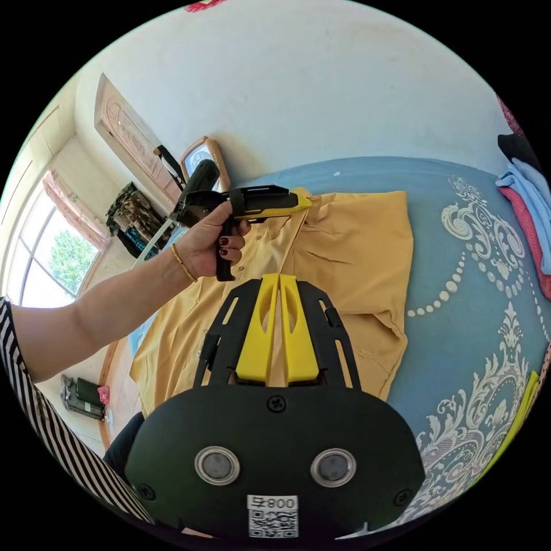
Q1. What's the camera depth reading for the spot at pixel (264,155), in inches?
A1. 25.7 inches

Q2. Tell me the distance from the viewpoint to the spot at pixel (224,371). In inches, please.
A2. 2.3 inches

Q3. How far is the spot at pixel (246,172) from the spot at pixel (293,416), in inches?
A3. 40.4 inches

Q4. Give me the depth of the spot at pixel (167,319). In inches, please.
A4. 16.3 inches

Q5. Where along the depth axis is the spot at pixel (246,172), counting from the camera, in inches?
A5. 31.3 inches

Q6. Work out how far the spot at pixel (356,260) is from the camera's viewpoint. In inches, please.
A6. 10.2 inches

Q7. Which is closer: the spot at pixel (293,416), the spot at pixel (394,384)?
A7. The spot at pixel (293,416)

